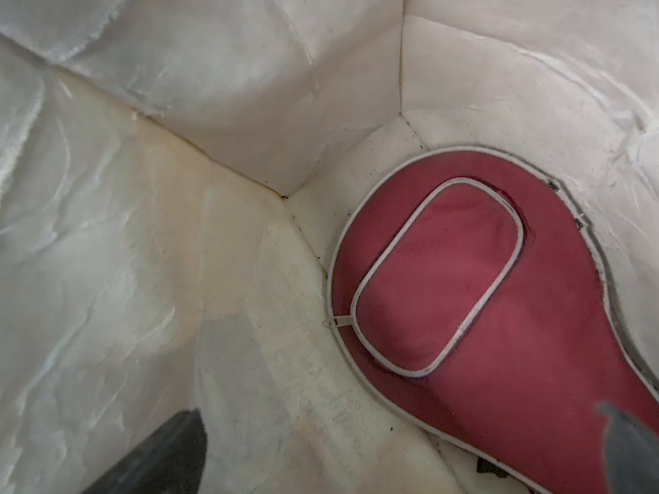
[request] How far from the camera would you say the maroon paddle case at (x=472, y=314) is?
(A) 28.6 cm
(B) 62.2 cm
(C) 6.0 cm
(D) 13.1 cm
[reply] A
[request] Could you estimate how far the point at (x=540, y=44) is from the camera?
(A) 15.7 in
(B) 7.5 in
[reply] B
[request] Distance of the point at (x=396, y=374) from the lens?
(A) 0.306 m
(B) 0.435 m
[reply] A
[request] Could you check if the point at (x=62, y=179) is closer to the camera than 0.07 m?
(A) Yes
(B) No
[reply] B
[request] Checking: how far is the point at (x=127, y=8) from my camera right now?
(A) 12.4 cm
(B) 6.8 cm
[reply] A
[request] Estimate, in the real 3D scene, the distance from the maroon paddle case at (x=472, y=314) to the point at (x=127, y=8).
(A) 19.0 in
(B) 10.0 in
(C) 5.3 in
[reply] B
